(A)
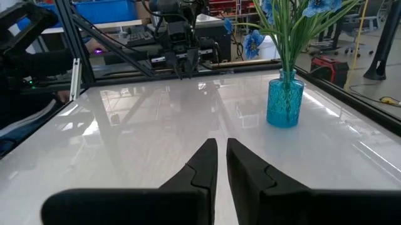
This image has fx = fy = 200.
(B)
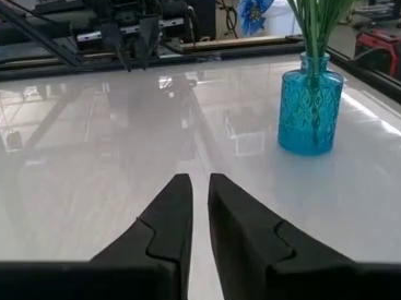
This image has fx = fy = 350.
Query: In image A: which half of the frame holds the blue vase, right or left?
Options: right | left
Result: right
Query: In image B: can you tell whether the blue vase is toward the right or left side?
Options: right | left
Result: right
